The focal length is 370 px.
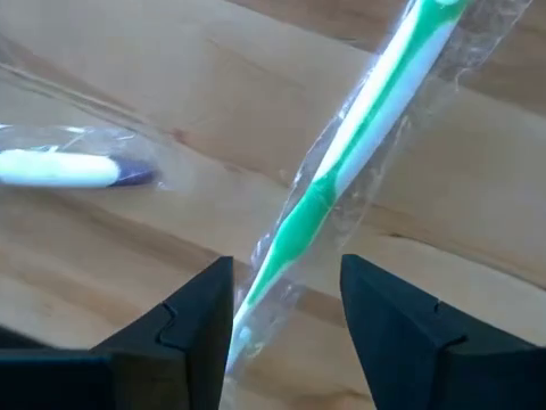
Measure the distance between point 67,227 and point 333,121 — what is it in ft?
0.390

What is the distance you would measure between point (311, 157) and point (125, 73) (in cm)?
6.8

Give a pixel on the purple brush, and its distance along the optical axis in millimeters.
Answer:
(47,169), 135 millimeters

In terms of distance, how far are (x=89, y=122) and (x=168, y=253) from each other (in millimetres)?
59

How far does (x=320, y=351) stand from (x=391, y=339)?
0.292 feet

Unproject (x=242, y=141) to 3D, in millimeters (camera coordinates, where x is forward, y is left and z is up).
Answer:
(125, 10, 21)

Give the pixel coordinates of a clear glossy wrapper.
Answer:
(344, 171)

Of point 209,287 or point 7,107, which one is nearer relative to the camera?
point 209,287

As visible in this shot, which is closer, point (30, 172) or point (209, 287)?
point (209, 287)

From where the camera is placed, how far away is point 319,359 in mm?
160

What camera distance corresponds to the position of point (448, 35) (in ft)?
0.321

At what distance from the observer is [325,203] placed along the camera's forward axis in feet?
0.388

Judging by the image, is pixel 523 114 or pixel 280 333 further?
pixel 280 333

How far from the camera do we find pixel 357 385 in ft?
0.534

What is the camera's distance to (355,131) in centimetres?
11.0

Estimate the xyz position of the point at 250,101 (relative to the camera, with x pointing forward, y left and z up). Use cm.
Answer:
(11.9, 0.7, 3.3)

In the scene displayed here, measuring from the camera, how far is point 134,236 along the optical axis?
149mm

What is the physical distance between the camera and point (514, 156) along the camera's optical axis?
112mm

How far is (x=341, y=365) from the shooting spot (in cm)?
15.9
